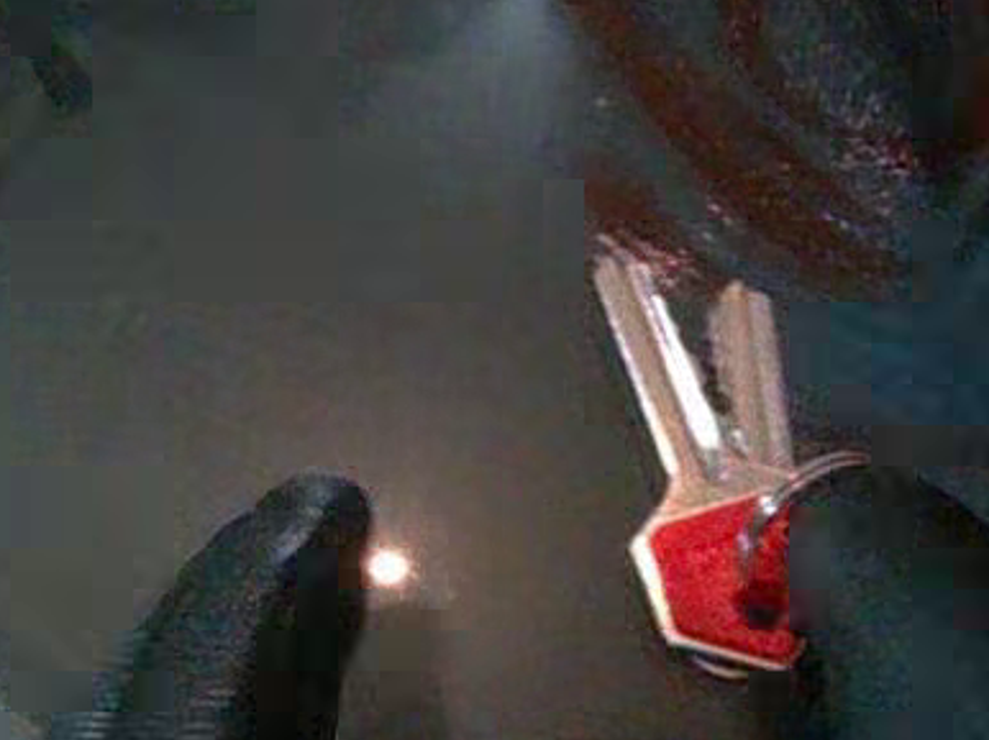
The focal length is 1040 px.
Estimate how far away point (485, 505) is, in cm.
12.9
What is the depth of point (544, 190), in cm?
14.8
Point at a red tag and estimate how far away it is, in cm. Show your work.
Pixel: (726, 615)
Edge pixels: (704, 510), (730, 661)
Span in pixels = √((730 − 704)² + (661 − 510)²) = 153 px
Actual span ≈ 1.7 cm
Distance = focal length × actual span / span in pixels = 1040 × 1.7 / 153 = 11.6 cm
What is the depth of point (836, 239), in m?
0.140
